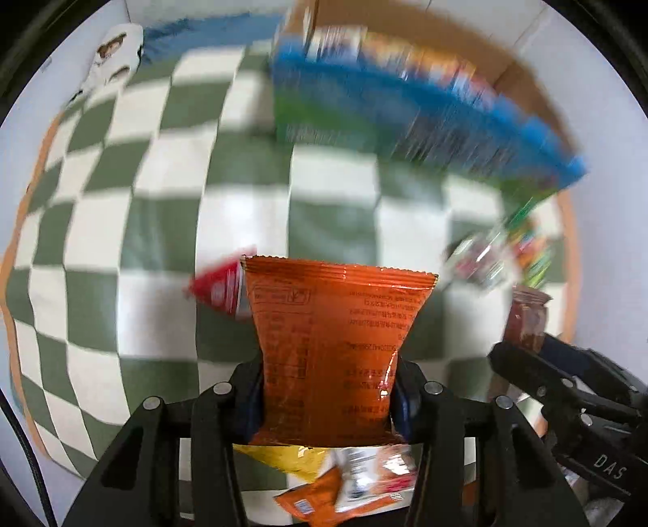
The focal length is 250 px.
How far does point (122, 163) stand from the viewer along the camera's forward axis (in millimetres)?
185

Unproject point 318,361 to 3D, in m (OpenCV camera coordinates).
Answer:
(-0.002, 0.030, 0.082)

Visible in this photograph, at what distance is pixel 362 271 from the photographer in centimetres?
8.8

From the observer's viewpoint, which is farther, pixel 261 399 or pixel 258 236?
pixel 258 236

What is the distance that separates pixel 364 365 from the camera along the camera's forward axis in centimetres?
8.1

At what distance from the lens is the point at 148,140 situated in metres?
0.19

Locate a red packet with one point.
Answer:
(220,286)

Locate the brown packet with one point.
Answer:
(527, 320)

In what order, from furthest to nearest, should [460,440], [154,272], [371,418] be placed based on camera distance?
[154,272]
[371,418]
[460,440]

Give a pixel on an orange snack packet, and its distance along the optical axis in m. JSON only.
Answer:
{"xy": [336, 324], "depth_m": 0.084}

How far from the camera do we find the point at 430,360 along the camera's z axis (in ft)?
0.71

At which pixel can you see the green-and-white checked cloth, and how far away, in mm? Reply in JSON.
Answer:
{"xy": [161, 195], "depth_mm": 191}

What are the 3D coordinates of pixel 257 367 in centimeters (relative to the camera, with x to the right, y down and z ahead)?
(-2.6, 3.7, 9.2)

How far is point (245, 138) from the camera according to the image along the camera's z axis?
8.36 inches

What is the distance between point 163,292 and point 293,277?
0.535 ft

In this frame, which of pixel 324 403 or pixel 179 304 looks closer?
pixel 324 403

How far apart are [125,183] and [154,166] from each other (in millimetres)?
37

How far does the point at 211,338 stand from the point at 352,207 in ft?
0.55

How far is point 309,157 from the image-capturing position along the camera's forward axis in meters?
0.22

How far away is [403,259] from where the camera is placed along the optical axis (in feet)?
0.71

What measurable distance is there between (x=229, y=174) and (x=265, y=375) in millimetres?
188
